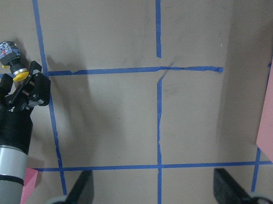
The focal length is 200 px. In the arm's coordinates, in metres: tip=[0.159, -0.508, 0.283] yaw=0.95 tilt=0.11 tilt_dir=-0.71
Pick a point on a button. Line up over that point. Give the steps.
Button: at (10, 57)
Going straight down, the gripper lands at: (144, 102)
Offset right in the picture ≈ -0.260 m
Offset up in the picture ≈ 0.102 m
Picture right, in the arm's axes = (cos(yaw), sin(yaw)) = (cos(0.95), sin(0.95)) = (0.582, 0.813)
Picture up, in the arm's axes = (-sin(yaw), cos(yaw)) = (-0.813, 0.582)
Move = offset right * picture right + offset up * picture up = -0.260 * (0.582, 0.813) + 0.102 * (-0.813, 0.582) = (-0.234, -0.152) m
Target = tip + move = (0.159, -0.508) + (-0.234, -0.152) = (-0.075, -0.660) m
Distance to move = sqrt((-0.234)^2 + (-0.152)^2) = 0.279 m
Lined up before moving (within 0.02 m)? 0.279 >= 0.02, so no
